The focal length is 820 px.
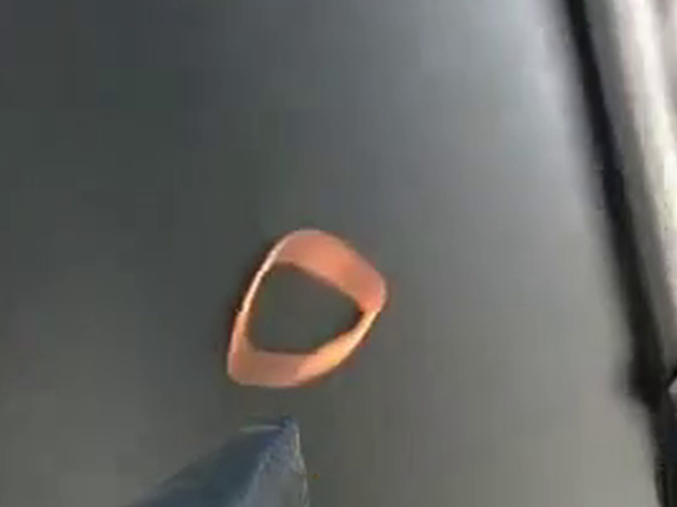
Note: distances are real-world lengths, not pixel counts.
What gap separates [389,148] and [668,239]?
0.592 feet

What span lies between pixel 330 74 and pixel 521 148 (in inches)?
4.37

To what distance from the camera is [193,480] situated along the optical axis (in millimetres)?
83

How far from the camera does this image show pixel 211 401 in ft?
1.135

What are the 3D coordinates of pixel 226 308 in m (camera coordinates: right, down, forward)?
(-0.046, 0.023, 0.349)

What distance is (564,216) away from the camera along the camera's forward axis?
434 millimetres

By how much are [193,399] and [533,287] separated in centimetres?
18.7

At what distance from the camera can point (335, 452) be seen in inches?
14.63

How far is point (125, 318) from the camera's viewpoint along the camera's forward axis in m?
0.330

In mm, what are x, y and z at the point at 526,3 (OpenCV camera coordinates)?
(96, -126, 421)

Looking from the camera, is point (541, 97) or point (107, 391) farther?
point (541, 97)

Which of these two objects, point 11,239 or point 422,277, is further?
point 422,277

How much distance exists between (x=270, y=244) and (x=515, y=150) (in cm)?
14.3

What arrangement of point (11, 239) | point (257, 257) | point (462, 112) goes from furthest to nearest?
point (462, 112)
point (257, 257)
point (11, 239)

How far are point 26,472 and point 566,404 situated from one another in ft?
0.888

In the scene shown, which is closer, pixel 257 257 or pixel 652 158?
pixel 257 257

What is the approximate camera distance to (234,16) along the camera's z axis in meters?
0.351

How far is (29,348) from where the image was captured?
0.314 m

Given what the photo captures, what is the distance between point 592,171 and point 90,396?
0.923 ft

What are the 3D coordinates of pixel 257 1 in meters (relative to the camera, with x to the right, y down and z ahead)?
(-0.032, -0.104, 0.355)

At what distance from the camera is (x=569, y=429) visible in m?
0.436

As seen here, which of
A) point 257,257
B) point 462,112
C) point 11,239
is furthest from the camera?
point 462,112

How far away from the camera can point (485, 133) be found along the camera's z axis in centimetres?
40.9
